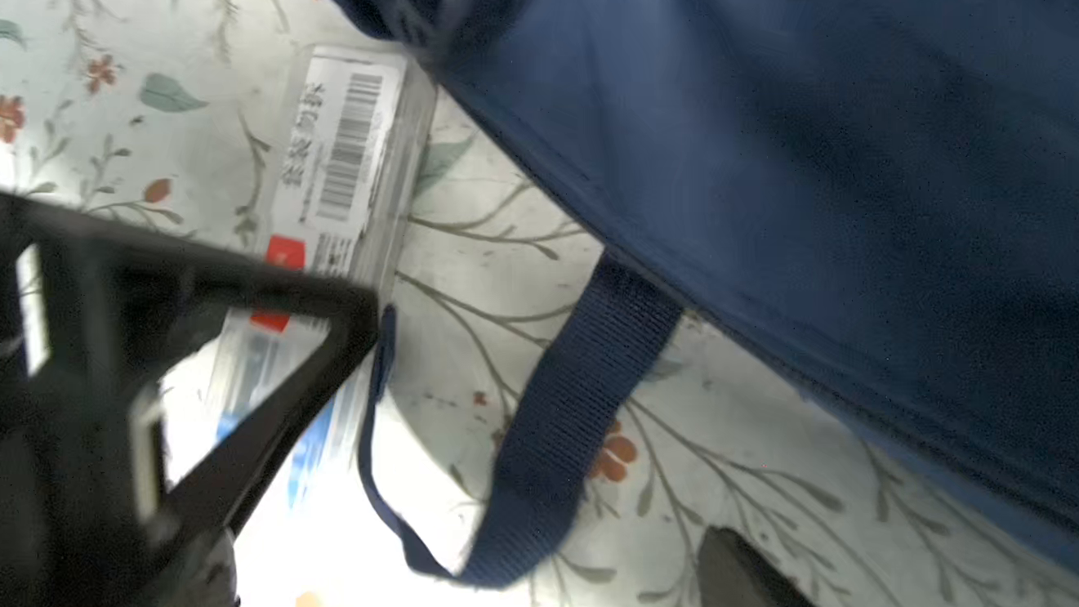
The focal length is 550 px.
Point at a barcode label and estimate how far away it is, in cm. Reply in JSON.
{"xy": [349, 150], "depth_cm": 15.1}
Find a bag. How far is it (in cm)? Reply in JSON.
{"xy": [708, 38], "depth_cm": 9.0}
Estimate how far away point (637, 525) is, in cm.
13.5
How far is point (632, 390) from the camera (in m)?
0.139
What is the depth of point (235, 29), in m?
0.191
